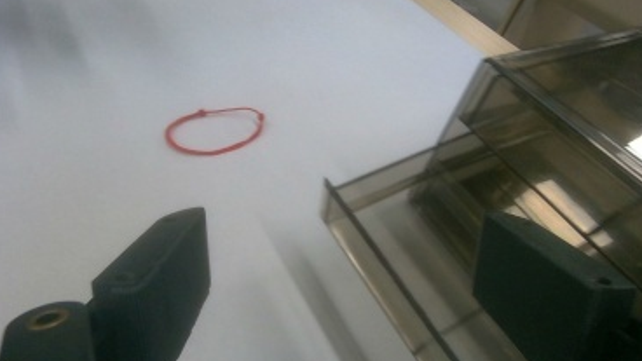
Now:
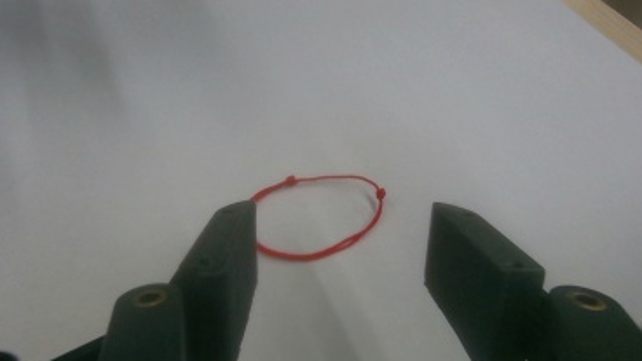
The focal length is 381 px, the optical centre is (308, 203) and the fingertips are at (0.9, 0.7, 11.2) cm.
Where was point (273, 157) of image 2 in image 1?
[191, 98]
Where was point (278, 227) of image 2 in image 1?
[191, 137]
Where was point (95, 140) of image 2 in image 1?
[68, 91]
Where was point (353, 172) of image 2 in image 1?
[244, 105]
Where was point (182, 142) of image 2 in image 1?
[128, 91]
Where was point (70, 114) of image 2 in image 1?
[51, 76]
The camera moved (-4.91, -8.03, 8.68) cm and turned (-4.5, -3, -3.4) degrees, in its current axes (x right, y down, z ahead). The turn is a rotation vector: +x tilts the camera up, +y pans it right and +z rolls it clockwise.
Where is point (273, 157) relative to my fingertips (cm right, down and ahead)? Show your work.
Same point in image 1: (191, 98)
Lens distortion: small
With the camera's turn undone = (191, 98) rotated by (4.5, 3, 3.4) degrees = (217, 60)
Shift in y = 60 - 157 = -97 px
Pixels from centre = 60 - 203 = -143 px
Depth = (focal length * move down - pixels from centre * move ahead) / shift = (381 * (-8.03) - (-143) * 8.68) / (-97) = (-3059.43 - (-1241.24)) / (-97) = -1818.19 / (-97) = 18.7 cm
Right of the camera = (x - centre x) * depth / focal length = (273 - 308) * 18.7 / 381 = -1.7 cm
Down from the camera = (y - centre y) * depth / focal length = (157 - 203) * 18.7 / 381 = -2.3 cm
From the fingertips = (right, down, depth) - fingertips = (-1.7, -2.3, 18.7) - (0.9, 0.7, 11.2) = (-2.6, -3.0, 7.5) cm
Between the fingers? no
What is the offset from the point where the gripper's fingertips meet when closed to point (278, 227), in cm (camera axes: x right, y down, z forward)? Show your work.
Same point in image 1: (191, 137)
Lens distortion: small
With the camera's turn undone = (191, 137) rotated by (4.5, 3, 3.4) degrees = (216, 101)
Shift in y = 101 - 227 = -126 px
Pixels from centre = 101 - 203 = -102 px
Depth = (focal length * move down - pixels from centre * move ahead) / shift = (381 * (-8.03) - (-102) * 8.68) / (-126) = (-3059.43 - (-885.36)) / (-126) = -2174.07 / (-126) = 17.3 cm
Right of the camera = (x - centre x) * depth / focal length = (278 - 308) * 17.3 / 381 = -1.4 cm
Down from the camera = (y - centre y) * depth / focal length = (227 - 203) * 17.3 / 381 = 1.1 cm
From the fingertips = (right, down, depth) - fingertips = (-1.4, 1.1, 17.3) - (0.9, 0.7, 11.2) = (-2.3, 0.4, 6.1) cm
Between the fingers? no
